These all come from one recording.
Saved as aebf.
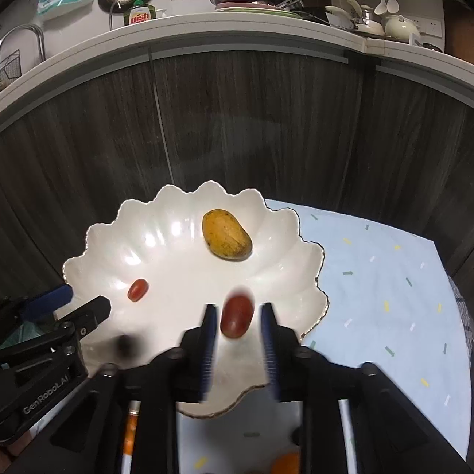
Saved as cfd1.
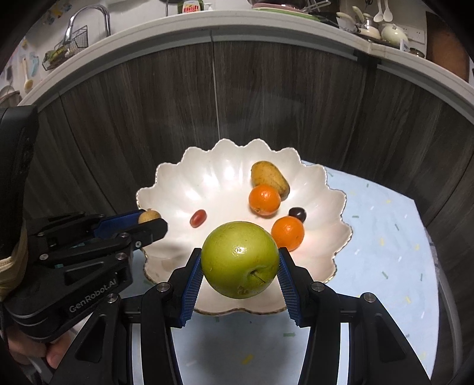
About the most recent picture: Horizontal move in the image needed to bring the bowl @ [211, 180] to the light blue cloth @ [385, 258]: right.
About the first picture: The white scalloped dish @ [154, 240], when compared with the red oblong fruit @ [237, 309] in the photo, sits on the left.
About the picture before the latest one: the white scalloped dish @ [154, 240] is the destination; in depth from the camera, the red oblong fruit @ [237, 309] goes farther
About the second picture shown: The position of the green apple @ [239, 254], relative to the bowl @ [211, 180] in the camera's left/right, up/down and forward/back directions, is 0.05 m to the right, 0.07 m down and 0.23 m back.
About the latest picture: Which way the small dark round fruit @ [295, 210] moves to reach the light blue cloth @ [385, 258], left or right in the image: right.
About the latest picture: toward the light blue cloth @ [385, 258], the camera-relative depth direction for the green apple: farther
